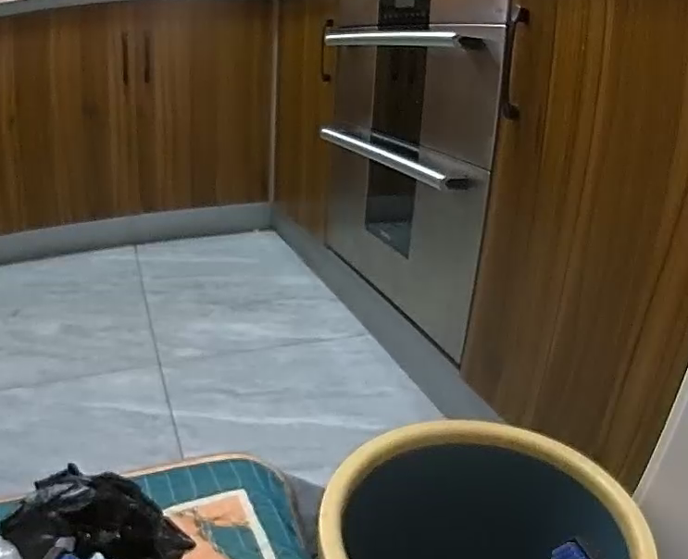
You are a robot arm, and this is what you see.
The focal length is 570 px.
The surface at (123,43) closer than the surface at (497,320)? (yes/no)
no
The surface at (433,98) closer than the surface at (371,319)? (yes/no)
yes
The surface at (0,50) closer than the surface at (467,68)? (yes/no)
no
From where this photo was taken, how far away is the surface at (614,442)?
roughly 57.9 cm
Give an estimate of the distance between the surface at (371,319) and the surface at (433,98).
roughly 50.3 cm
how far is the surface at (497,320) from the surface at (0,50) in real life
roughly 146.2 cm
